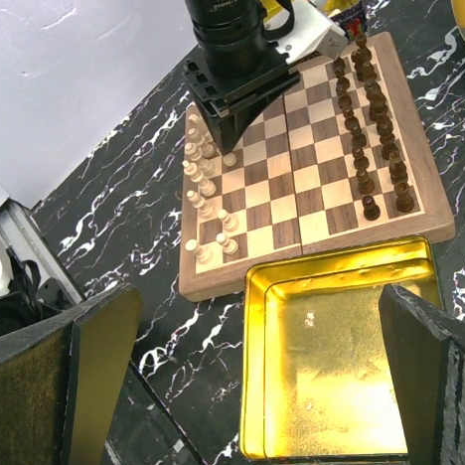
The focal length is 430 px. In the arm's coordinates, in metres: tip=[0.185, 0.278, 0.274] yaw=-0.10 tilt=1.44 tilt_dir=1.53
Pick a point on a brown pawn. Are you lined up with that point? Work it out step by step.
Brown pawn: at (368, 203)
Going straight down, the gripper lands at: (391, 415)
Error right in the picture ~ 0.014 m, ignoring height (the point only appears left of the landing spot because of the viewpoint)
Error up in the picture ~ 0.174 m
Picture right, in the arm's axes = (cos(yaw), sin(yaw)) = (cos(-0.10), sin(-0.10)) = (0.995, -0.100)
Picture up, in the arm's axes = (-sin(yaw), cos(yaw)) = (0.100, 0.995)
Move = error right * picture right + error up * picture up = 0.014 * (0.995, -0.100) + 0.174 * (0.100, 0.995) = (0.031, 0.172) m
New position = tip + move = (0.185, 0.278) + (0.031, 0.172) = (0.216, 0.450) m
Length of the move = sqrt(0.031**2 + 0.172**2) = 0.175 m
Lined up (within 0.02 m)? 0.175 >= 0.02, so no
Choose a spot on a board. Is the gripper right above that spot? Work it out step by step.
Board: at (289, 194)
Going straight down, the gripper lands at: (391, 415)
Error right in the picture ~ -0.071 m
Error up in the picture ~ 0.226 m
Picture right, in the arm's axes = (cos(yaw), sin(yaw)) = (cos(-0.10), sin(-0.10)) = (0.995, -0.100)
Picture up, in the arm's axes = (-sin(yaw), cos(yaw)) = (0.100, 0.995)
Move = error right * picture right + error up * picture up = -0.071 * (0.995, -0.100) + 0.226 * (0.100, 0.995) = (-0.048, 0.232) m
New position = tip + move = (0.185, 0.278) + (-0.048, 0.232) = (0.137, 0.510) m
Length of the move = sqrt((-0.048)**2 + 0.232**2) = 0.237 m
Lined up (within 0.02 m)? 0.237 >= 0.02, so no
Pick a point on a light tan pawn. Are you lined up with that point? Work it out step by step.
Light tan pawn: at (228, 243)
Going straight down, the gripper lands at: (391, 415)
Error right in the picture ~ -0.135 m
Error up in the picture ~ 0.171 m
Picture right, in the arm's axes = (cos(yaw), sin(yaw)) = (cos(-0.10), sin(-0.10)) = (0.995, -0.100)
Picture up, in the arm's axes = (-sin(yaw), cos(yaw)) = (0.100, 0.995)
Move = error right * picture right + error up * picture up = -0.135 * (0.995, -0.100) + 0.171 * (0.100, 0.995) = (-0.117, 0.184) m
New position = tip + move = (0.185, 0.278) + (-0.117, 0.184) = (0.068, 0.462) m
Length of the move = sqrt((-0.117)**2 + 0.184**2) = 0.218 m
Lined up (within 0.02 m)? 0.218 >= 0.02, so no
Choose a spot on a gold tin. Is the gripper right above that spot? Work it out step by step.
Gold tin: at (318, 402)
Going straight down, the gripper lands at: (391, 415)
Error right in the picture ~ -0.061 m
Error up in the picture ~ 0.015 m
Picture right, in the arm's axes = (cos(yaw), sin(yaw)) = (cos(-0.10), sin(-0.10)) = (0.995, -0.100)
Picture up, in the arm's axes = (-sin(yaw), cos(yaw)) = (0.100, 0.995)
Move = error right * picture right + error up * picture up = -0.061 * (0.995, -0.100) + 0.015 * (0.100, 0.995) = (-0.059, 0.021) m
New position = tip + move = (0.185, 0.278) + (-0.059, 0.021) = (0.126, 0.299) m
Length of the move = sqrt((-0.059)**2 + 0.021**2) = 0.063 m
Lined up (within 0.02 m)? 0.063 >= 0.02, so no
